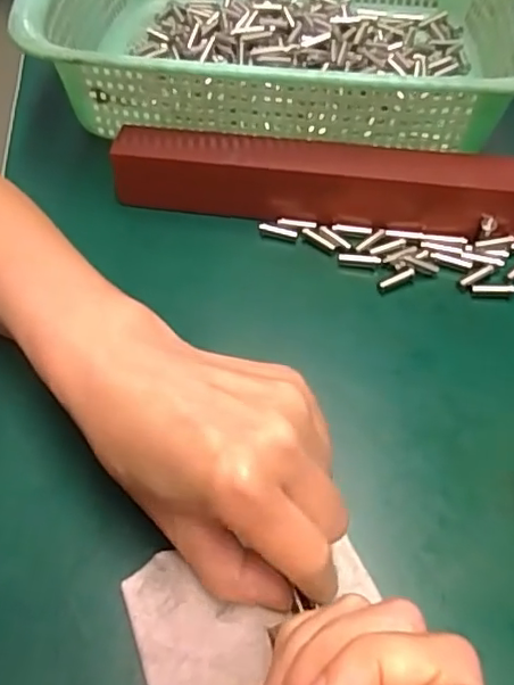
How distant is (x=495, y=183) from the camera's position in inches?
12.85

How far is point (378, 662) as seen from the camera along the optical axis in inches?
6.05

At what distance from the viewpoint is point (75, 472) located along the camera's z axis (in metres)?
0.277

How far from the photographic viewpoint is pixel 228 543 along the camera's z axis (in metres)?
0.233

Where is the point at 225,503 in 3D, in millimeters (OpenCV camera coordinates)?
(-10, 48, 200)

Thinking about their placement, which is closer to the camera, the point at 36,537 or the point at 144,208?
the point at 36,537

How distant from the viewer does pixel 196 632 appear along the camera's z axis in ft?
0.791

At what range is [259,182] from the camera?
34.4cm

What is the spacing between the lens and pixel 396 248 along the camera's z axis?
1.135 feet

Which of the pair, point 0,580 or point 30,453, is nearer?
point 0,580

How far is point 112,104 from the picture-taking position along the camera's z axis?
35.6 centimetres

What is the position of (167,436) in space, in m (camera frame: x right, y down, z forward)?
(-0.029, 0.030, 0.212)

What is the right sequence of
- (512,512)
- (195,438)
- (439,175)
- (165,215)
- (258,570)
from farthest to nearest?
(512,512) → (165,215) → (439,175) → (258,570) → (195,438)

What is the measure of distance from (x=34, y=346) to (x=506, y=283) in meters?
0.228

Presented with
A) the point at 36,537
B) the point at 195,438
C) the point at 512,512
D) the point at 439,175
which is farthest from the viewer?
the point at 512,512

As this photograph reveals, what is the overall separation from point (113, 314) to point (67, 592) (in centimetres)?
10.6

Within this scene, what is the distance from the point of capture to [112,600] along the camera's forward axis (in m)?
0.249

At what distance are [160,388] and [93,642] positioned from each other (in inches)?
3.80

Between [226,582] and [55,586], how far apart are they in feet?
0.223

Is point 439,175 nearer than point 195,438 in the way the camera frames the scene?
No

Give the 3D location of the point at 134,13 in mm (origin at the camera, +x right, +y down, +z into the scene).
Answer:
(-91, -245, 474)

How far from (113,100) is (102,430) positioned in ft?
0.681

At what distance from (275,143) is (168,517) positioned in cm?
20.7
